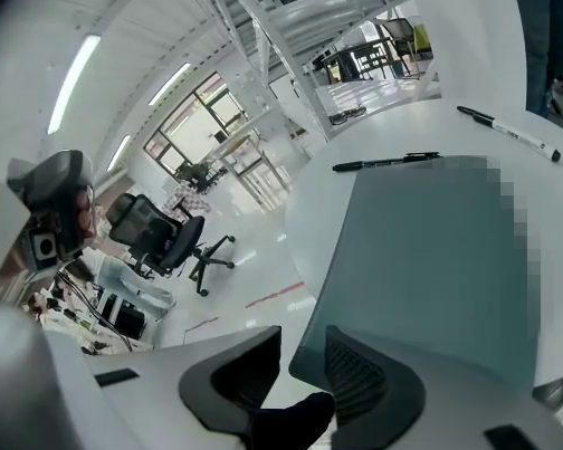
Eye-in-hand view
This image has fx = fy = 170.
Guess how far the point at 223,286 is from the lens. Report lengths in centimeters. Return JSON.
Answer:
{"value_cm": 142.5}
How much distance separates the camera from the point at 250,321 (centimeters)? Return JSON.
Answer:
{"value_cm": 101.9}
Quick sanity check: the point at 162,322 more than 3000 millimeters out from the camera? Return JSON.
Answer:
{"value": false}
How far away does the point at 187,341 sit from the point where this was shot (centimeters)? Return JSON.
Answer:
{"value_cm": 127.3}
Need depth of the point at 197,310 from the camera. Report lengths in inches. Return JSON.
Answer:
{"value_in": 56.9}
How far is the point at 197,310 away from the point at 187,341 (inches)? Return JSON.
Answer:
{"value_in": 11.8}
